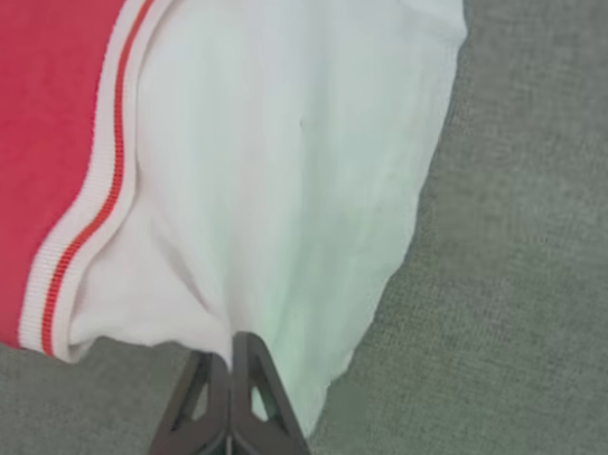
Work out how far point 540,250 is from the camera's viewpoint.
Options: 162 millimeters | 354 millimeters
162 millimeters
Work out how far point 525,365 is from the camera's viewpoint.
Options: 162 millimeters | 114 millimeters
162 millimeters
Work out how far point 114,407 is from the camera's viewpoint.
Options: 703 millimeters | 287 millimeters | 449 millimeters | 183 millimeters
183 millimeters
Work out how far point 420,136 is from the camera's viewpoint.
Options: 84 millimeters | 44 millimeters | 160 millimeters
160 millimeters
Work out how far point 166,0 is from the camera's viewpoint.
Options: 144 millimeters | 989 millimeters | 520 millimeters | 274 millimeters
144 millimeters
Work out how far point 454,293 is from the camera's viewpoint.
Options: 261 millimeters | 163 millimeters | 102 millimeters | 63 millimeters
163 millimeters
